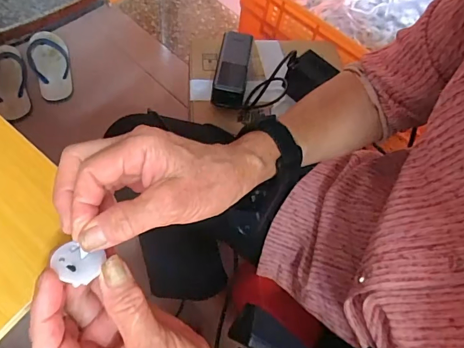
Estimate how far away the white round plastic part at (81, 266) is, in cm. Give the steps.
Endpoints: (50, 256), (101, 272)
True size: about 3.3 cm
Size in pixels = sqrt((101 - 50)^2 + (272 - 256)^2) = 53 px
Focal length: about 400 px
Depth = focal length * true size / size in pixels = 400 * 3.3 / 53 = 24.9 cm
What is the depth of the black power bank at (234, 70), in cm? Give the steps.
Endpoints: (239, 32), (224, 108)
True size: about 13.1 cm
Size in pixels = sqrt((239 - 224)^2 + (108 - 32)^2) = 77 px
Depth = focal length * true size / size in pixels = 400 * 13.1 / 77 = 68.1 cm
